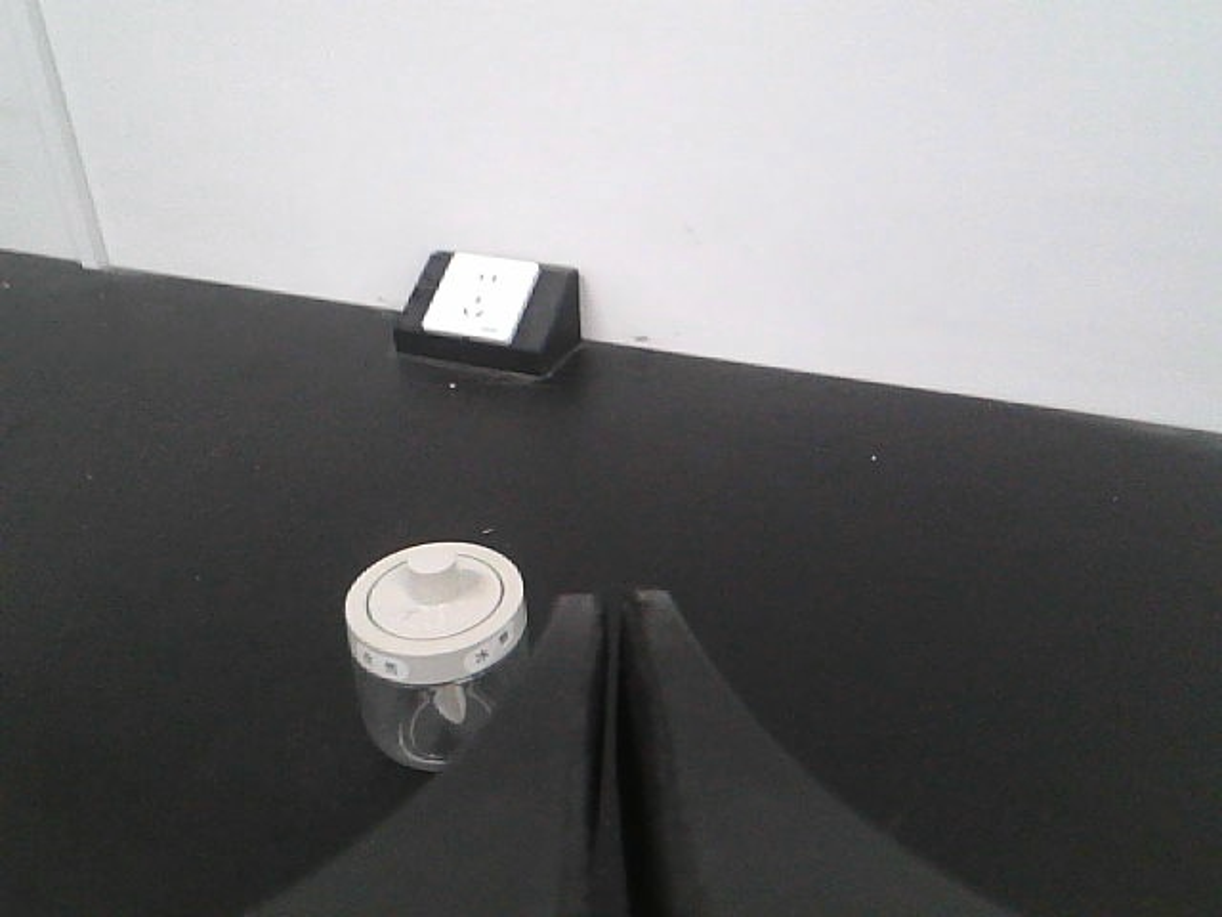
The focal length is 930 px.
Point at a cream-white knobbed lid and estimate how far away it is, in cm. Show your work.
Location: (434, 612)
Endpoints: (349, 628), (524, 598)
Size in pixels = √((524 - 349)² + (628 - 598)²) = 178 px
Real size ≈ 7.7 cm
Distance from the camera = focal length · real size / size in pixels = 930 · 7.7 / 178 = 40.2 cm
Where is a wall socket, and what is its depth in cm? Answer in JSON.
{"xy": [482, 297], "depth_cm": 83.1}
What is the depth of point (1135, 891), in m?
0.38
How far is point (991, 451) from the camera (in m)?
0.69
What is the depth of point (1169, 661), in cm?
49.8
